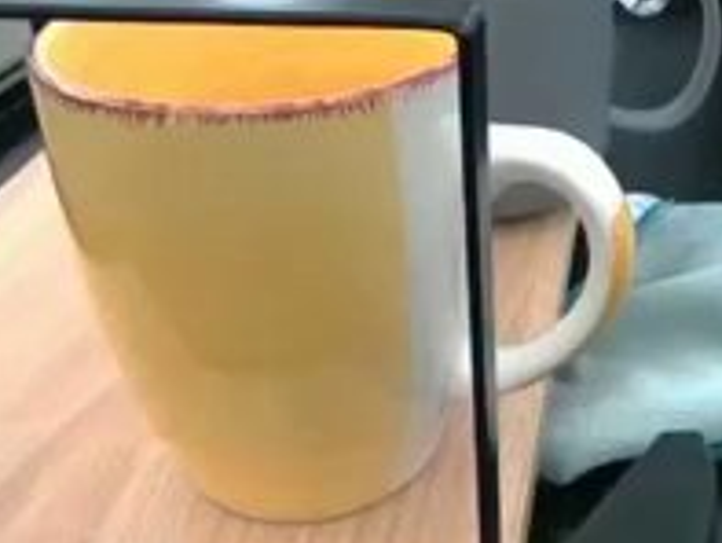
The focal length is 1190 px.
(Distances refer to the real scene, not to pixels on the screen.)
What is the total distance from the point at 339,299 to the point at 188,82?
0.211 ft

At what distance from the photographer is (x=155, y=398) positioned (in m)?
0.262

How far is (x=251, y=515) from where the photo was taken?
0.274 metres

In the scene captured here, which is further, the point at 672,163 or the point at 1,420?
the point at 672,163

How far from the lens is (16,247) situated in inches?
16.10

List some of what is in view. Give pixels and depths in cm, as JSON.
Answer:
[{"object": "orange mug", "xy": [269, 258], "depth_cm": 22.3}]

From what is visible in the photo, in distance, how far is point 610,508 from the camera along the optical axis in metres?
0.086

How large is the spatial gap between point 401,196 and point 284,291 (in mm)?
28

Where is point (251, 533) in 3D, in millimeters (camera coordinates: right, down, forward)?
(-23, 58, 272)

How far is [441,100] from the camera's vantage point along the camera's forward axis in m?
0.220

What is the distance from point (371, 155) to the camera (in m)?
0.215

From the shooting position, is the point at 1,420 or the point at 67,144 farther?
the point at 1,420

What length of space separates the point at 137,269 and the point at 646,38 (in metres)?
0.496

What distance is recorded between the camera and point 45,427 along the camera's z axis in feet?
1.048

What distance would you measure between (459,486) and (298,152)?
4.14 inches

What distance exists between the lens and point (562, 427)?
340mm

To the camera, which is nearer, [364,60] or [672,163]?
[364,60]

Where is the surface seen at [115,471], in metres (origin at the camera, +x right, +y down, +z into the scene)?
(-0.056, 0.047, 0.299)
